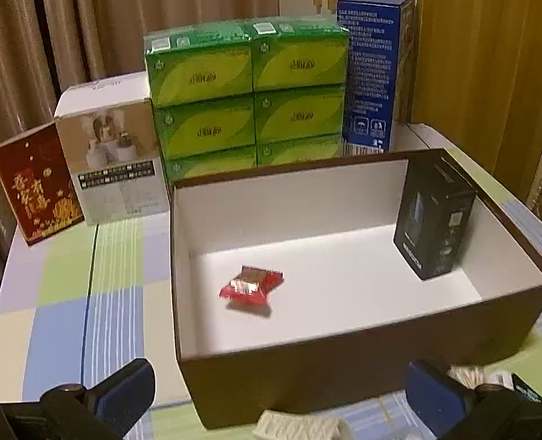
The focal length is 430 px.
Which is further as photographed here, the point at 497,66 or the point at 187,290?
the point at 497,66

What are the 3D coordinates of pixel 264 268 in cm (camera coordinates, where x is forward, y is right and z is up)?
(51.9, -0.8, -5.9)

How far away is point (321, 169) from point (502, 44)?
0.630 meters

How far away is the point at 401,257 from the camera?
525 mm

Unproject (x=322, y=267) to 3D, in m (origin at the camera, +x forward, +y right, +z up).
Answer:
(0.515, 0.062, -0.058)

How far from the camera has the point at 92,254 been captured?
1.809ft

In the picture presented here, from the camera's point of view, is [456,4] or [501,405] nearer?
[501,405]

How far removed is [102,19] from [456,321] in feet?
4.489

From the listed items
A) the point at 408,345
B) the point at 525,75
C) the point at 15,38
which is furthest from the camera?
the point at 15,38

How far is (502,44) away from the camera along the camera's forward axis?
784mm

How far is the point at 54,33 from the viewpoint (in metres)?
1.136

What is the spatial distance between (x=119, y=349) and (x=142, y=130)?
276 mm

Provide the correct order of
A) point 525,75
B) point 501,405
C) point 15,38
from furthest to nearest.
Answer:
point 15,38 > point 525,75 > point 501,405

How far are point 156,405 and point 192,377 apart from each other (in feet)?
0.360

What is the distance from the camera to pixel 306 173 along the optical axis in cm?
49.7

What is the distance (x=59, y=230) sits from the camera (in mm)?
586

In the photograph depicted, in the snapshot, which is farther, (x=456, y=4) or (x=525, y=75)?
(x=525, y=75)

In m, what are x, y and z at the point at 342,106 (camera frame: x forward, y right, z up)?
(0.598, 0.101, 0.166)

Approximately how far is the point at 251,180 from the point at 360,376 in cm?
25.1

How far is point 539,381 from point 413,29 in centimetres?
59.7

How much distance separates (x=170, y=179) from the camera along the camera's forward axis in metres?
0.598

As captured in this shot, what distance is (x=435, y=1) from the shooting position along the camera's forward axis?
2.232ft

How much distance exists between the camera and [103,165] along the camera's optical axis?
1.795ft
